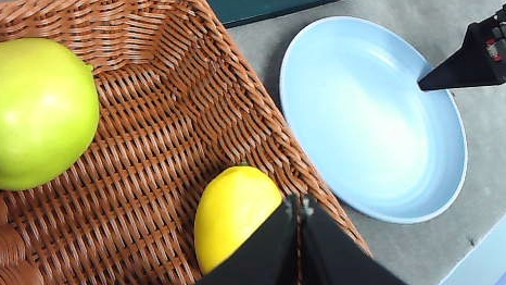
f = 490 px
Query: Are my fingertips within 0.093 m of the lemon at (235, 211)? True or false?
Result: False
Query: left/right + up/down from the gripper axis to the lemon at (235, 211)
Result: 0.037 m left; 0.083 m down
